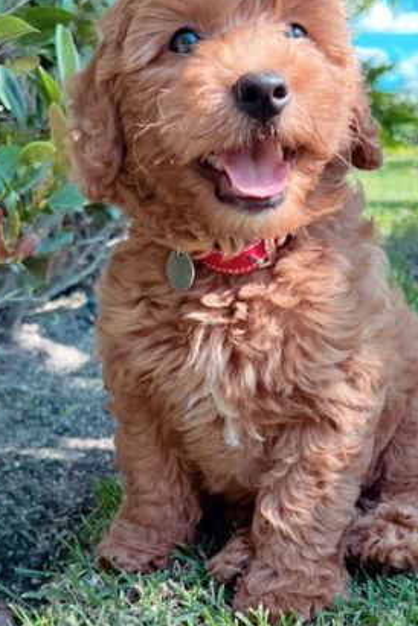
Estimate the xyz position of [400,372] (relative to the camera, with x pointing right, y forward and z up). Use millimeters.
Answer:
(539, 2602, -168)

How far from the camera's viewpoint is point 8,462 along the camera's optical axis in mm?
3341

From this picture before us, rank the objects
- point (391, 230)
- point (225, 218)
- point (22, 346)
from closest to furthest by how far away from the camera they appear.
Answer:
point (225, 218) → point (22, 346) → point (391, 230)

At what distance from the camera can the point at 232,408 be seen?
7.53 feet

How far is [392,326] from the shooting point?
8.42 ft

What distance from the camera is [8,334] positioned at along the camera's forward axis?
458cm

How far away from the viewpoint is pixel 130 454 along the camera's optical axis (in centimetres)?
255

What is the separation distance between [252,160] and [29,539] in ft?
4.67

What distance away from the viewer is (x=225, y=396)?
2286 mm

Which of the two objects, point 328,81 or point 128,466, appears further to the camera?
point 128,466

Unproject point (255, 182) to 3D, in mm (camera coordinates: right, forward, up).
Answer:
(107, 2142, 303)

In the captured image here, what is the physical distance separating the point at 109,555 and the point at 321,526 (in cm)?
62

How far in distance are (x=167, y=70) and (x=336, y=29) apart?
18.8 inches

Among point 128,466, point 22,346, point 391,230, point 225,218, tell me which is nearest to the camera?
point 225,218

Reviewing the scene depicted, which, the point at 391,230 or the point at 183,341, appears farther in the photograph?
the point at 391,230

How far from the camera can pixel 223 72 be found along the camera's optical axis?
202 centimetres

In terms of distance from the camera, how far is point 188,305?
7.74 ft

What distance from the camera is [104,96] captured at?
92.7 inches

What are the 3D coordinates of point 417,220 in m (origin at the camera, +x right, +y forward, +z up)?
(1.72, 7.62, 0.77)

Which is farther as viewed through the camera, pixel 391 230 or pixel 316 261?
pixel 391 230

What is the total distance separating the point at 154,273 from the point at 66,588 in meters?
0.88

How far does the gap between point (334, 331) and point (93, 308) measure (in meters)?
2.94

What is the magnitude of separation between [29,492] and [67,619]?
829mm
